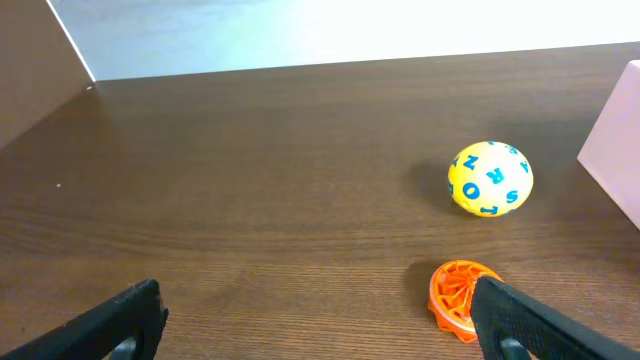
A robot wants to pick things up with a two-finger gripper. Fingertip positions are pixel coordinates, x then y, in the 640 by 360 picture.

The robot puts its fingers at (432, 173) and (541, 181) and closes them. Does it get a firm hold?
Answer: Yes

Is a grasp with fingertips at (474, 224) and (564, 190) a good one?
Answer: No

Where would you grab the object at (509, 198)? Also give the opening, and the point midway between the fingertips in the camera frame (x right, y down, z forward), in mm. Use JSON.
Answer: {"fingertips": [[433, 177], [545, 189]], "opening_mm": 88, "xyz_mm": [141, 2, 276]}

